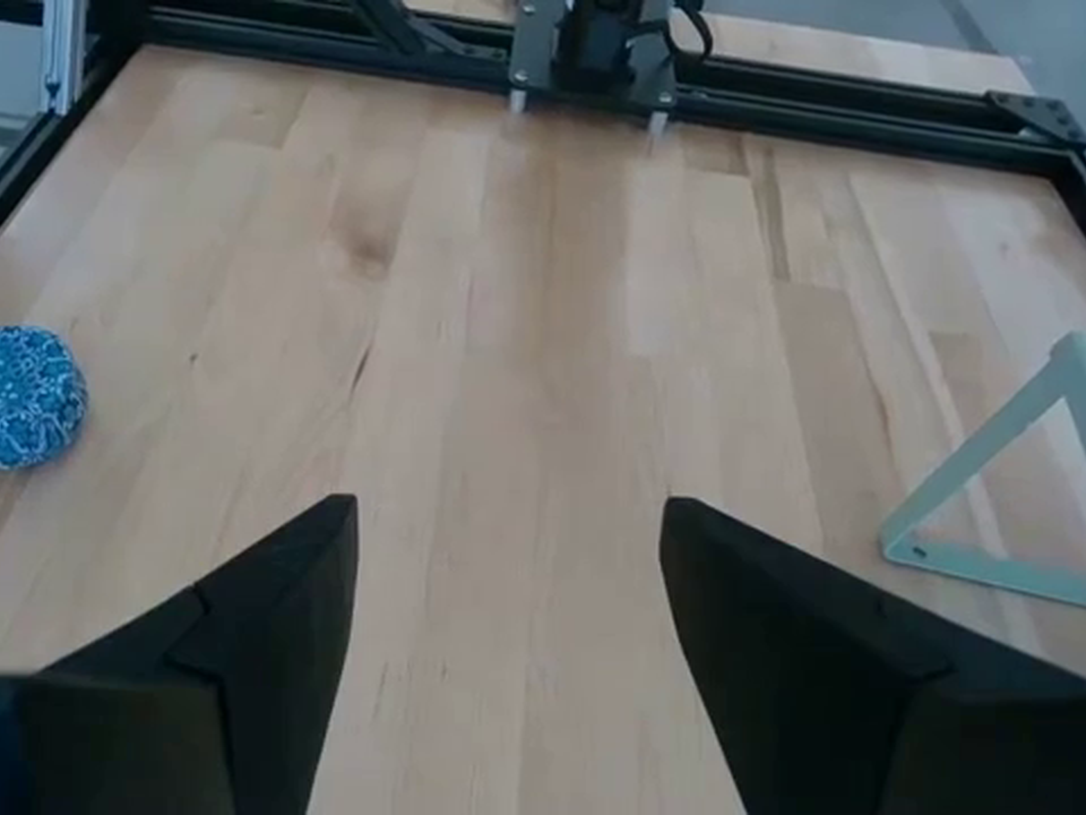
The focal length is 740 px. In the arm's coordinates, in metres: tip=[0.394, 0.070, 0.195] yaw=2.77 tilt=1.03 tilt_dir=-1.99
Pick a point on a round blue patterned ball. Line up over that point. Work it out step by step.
Round blue patterned ball: at (3, 395)
Where the gripper would land: (439, 798)
Error right in the picture ≈ -0.193 m
Error up in the picture ≈ 0.146 m
Picture right, in the arm's axes = (cos(yaw), sin(yaw)) = (cos(2.77), sin(2.77)) = (-0.932, 0.363)
Picture up, in the arm's axes = (-sin(yaw), cos(yaw)) = (-0.363, -0.932)
Move = error right × picture right + error up × picture up = -0.193 × (-0.932, 0.363) + 0.146 × (-0.363, -0.932) = (0.127, -0.206) m
New position = tip + move = (0.394, 0.070) + (0.127, -0.206) = (0.521, -0.136) m
Distance to move = √(0.127² + (-0.206)²) = 0.242 m
Lined up before the move (within 0.02 m)? 0.242 ≥ 0.02, so no
